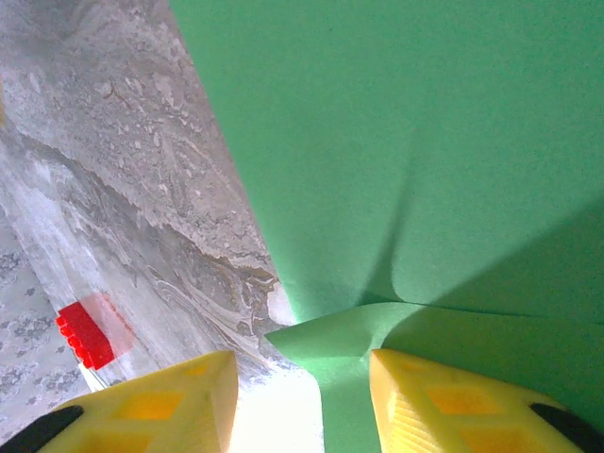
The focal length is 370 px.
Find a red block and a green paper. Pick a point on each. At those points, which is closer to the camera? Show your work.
Red block: pixel (87, 340), depth ≈ 34.2 cm
Green paper: pixel (552, 358), depth ≈ 6.2 cm
Comparison: 6.2 < 34.2
Closer to the camera: green paper
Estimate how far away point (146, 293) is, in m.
0.201
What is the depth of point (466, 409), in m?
0.068
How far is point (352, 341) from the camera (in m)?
0.091
